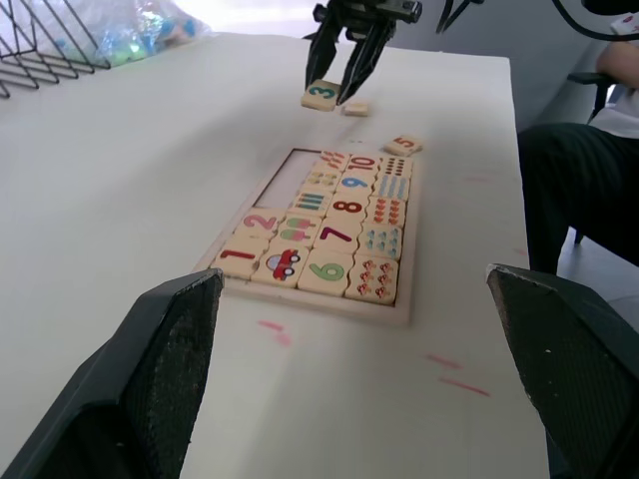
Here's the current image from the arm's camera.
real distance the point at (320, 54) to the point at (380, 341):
0.28 m.
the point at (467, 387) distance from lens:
0.18 m.
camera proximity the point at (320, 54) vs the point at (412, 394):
The point at (412, 394).
